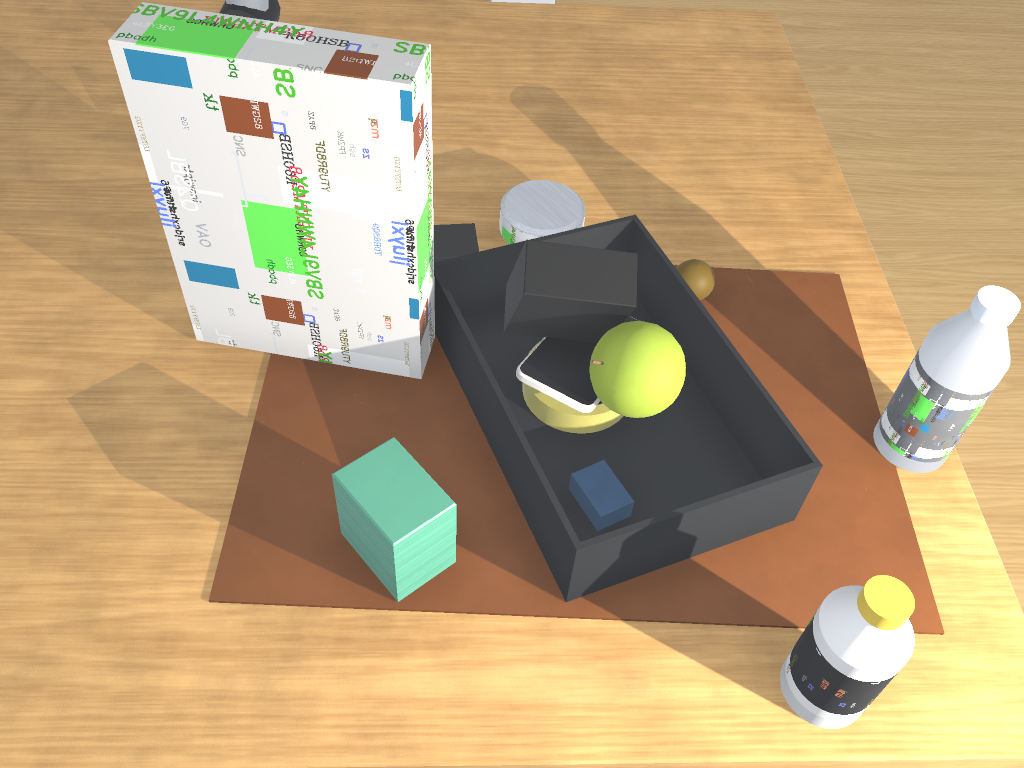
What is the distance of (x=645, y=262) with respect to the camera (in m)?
0.864

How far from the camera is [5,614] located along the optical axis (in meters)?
0.669

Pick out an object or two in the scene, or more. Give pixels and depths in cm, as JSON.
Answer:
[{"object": "ball", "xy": [698, 277], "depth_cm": 87.6}, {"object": "box", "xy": [569, 291], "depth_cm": 71.4}]

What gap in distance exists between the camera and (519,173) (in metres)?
1.024

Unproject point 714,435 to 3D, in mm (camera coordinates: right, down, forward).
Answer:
(171, 43, 798)

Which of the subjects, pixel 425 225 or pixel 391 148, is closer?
pixel 391 148

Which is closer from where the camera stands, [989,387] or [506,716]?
[506,716]

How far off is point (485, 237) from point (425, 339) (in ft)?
0.612

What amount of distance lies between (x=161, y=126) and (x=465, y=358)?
28.7 cm

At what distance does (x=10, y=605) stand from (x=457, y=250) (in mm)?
469

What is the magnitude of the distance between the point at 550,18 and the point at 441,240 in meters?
0.499

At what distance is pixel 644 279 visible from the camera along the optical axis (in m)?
0.875

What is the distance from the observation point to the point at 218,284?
2.557 ft

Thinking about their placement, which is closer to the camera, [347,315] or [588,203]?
[347,315]

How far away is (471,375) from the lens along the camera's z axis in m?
0.777

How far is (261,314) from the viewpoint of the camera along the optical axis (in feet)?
2.618

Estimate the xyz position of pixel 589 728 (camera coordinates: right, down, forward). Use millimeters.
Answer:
(52, 232, 638)

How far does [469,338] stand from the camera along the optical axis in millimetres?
757
